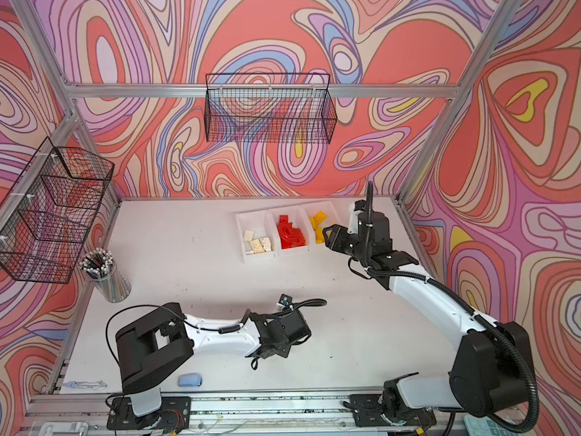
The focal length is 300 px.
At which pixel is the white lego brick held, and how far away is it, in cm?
(257, 247), 106.4 cm
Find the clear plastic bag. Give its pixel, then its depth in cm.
(97, 385), 78.3 cm
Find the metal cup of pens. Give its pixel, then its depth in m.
(98, 265), 0.852 m
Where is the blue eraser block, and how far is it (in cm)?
(184, 380), 78.3 cm
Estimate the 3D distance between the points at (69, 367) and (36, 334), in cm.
12.8
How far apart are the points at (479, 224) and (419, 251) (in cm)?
28.3
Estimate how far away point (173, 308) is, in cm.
48.3
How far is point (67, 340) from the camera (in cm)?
91.1
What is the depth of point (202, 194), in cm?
127.6
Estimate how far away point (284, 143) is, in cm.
111.6
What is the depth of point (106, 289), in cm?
89.1
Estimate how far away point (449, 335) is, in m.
0.488
